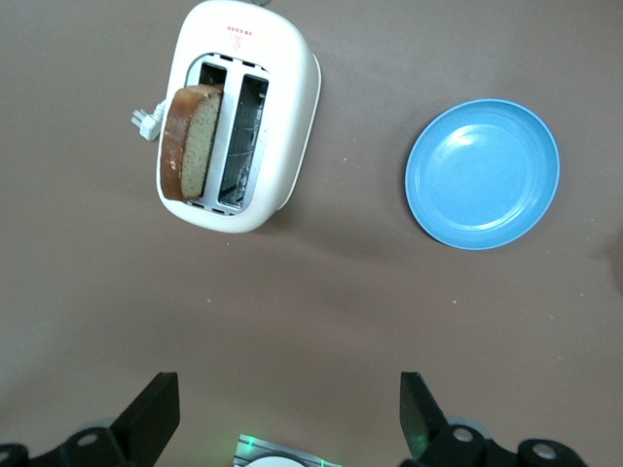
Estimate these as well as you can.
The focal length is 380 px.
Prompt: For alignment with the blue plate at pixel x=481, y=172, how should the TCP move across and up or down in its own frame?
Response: Right: 23.4 cm, up: 11.9 cm

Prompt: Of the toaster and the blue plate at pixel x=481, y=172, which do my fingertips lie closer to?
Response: The toaster

